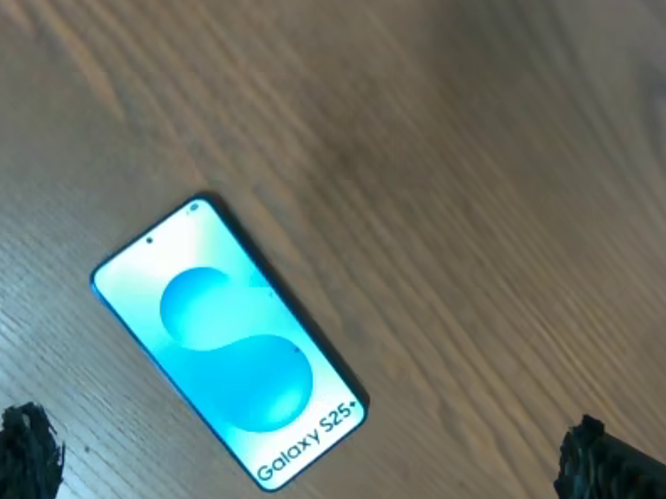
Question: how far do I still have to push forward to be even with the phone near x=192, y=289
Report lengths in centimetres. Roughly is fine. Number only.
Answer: 18

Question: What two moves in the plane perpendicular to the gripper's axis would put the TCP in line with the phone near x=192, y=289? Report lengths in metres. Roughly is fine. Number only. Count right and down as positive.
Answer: [-0.06, 0.06]

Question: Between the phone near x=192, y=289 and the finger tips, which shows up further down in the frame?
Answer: the finger tips

